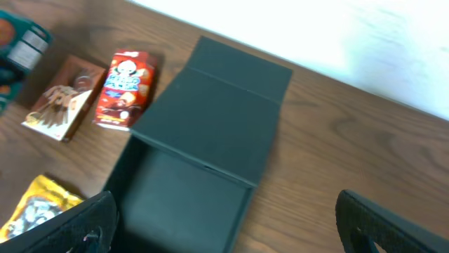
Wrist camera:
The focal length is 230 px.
Question for the scene: gripper goes 40 cm ahead in its facing direction — is the Hello Panda pack still beyond it? Reply YES or NO.
=> NO
The Hello Panda pack, left of the hand or right of it?
=> left
Is the separation between the yellow snack bag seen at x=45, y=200 and the tool tip below 20 cm? Reply YES or NO.
=> NO
